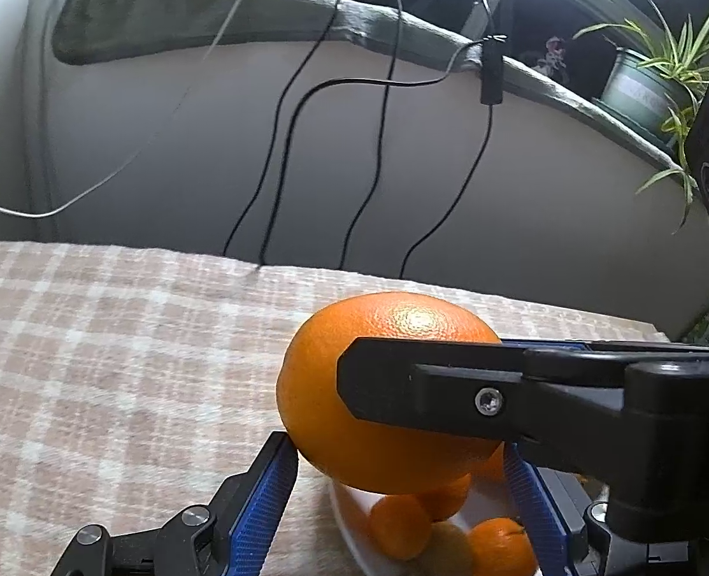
> Taking depth into account, what's the distance between point x=571, y=324 and the potted plant @ x=650, y=78? Reply in plain English.
My estimate is 36.9 cm.
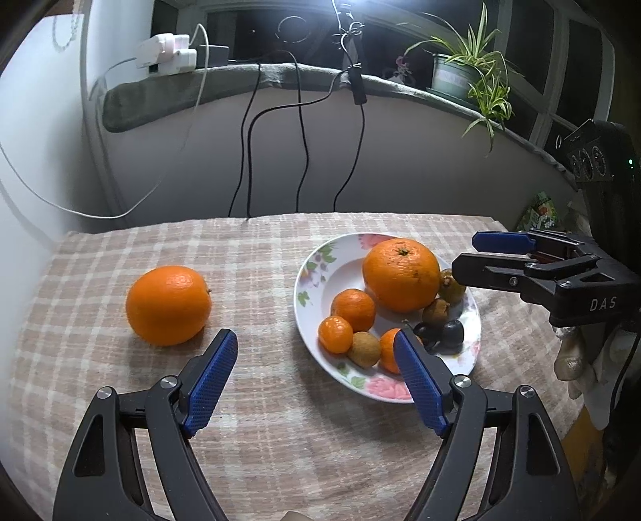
> Taking depth into account, what's the distance between the checked cloth @ x=260, y=256 and the lone orange @ x=168, y=305? Reply in plain English.
My estimate is 12.6 cm.
